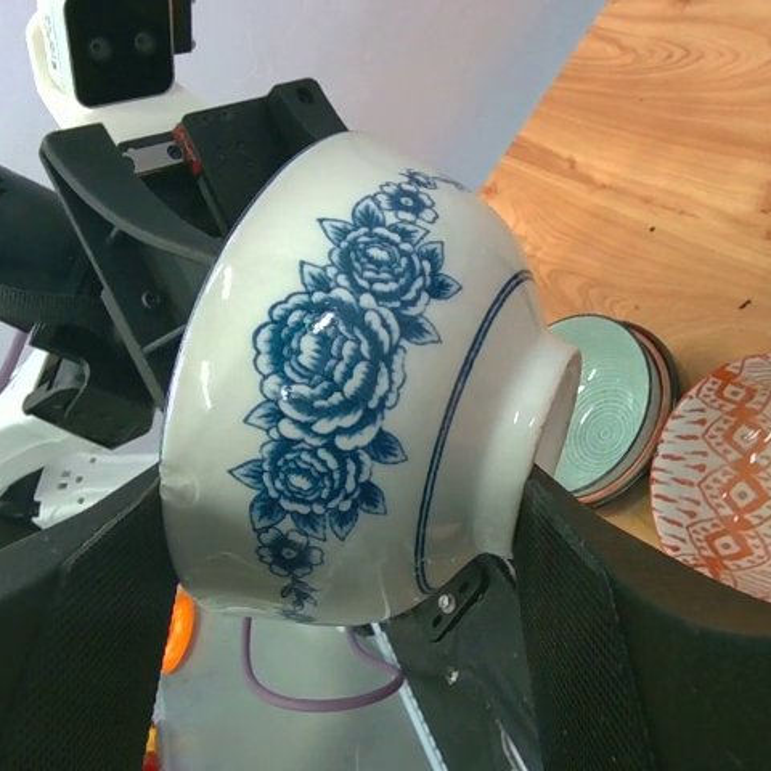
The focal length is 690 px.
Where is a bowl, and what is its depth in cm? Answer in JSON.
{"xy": [373, 386], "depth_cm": 11.5}
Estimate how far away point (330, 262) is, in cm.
11.8
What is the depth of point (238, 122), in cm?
26.9
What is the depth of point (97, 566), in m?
0.096
